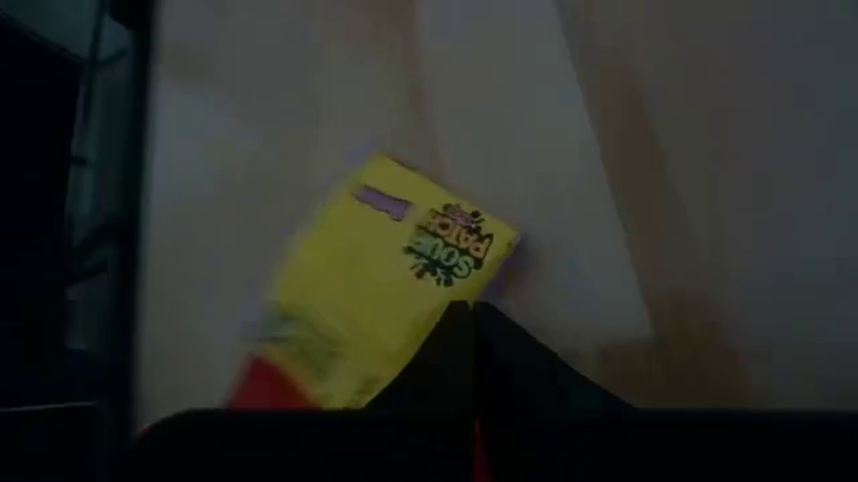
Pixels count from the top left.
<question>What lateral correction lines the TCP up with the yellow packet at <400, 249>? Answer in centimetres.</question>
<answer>2.0 left</answer>
